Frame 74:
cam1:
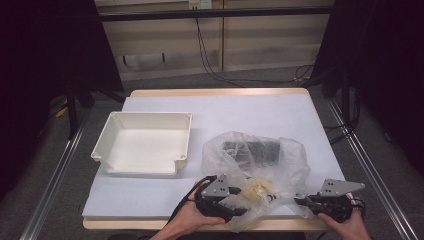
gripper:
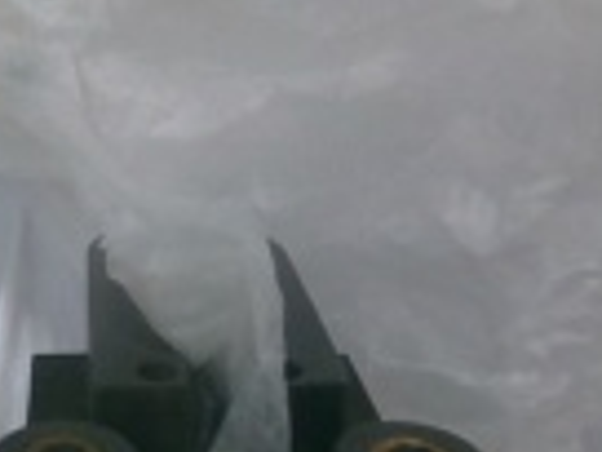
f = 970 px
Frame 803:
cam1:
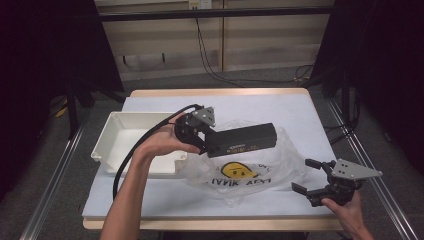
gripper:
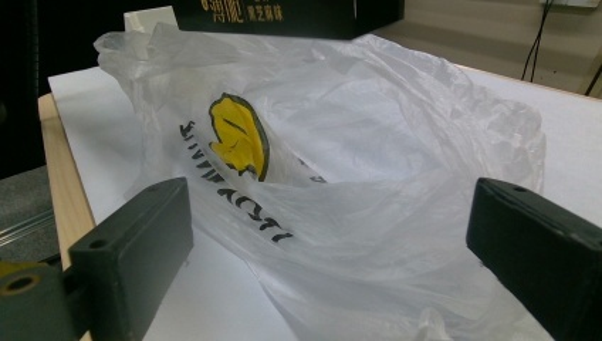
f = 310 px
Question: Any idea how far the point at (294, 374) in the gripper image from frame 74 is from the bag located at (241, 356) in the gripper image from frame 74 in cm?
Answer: 0.6 cm

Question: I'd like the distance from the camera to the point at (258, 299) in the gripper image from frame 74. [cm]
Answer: 9.3 cm

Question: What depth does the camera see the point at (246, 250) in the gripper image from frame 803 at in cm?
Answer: 21.3 cm

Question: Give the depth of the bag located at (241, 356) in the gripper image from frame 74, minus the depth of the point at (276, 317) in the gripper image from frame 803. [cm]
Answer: -8.7 cm

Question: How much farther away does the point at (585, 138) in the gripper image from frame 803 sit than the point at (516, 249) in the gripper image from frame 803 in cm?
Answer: 22.1 cm

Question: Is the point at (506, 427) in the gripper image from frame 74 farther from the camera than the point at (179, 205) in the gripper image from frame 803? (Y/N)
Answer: Y

